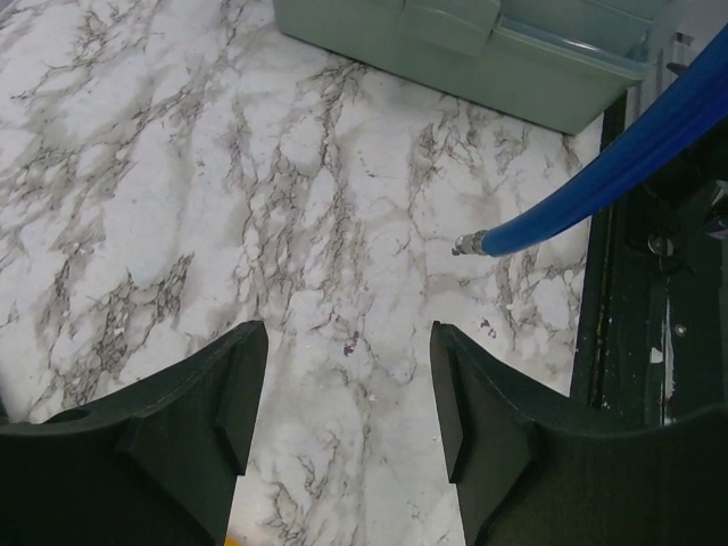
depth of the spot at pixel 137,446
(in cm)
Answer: From where the picture was taken, the spot at pixel 137,446 is about 6.7 centimeters away.
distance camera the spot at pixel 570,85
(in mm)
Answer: The estimated depth of the spot at pixel 570,85 from the camera is 476 millimeters.
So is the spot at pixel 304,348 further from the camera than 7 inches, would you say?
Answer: Yes
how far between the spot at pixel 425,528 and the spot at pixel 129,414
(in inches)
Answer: Going straight from the spot at pixel 425,528 to the spot at pixel 129,414 covers 13.4 inches.
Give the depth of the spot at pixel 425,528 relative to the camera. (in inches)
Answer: The spot at pixel 425,528 appears at a camera distance of 13.9 inches.
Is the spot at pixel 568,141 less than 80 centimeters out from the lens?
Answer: Yes
